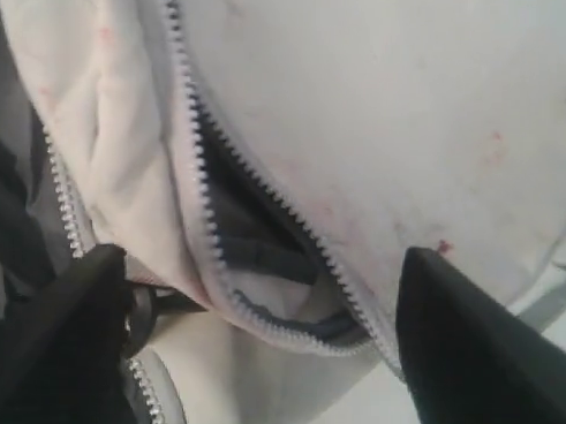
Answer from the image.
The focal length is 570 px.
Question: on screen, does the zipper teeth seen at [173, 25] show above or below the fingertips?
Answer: Above

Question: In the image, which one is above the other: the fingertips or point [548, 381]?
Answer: The fingertips

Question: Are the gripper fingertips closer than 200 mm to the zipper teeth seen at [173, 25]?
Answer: Yes

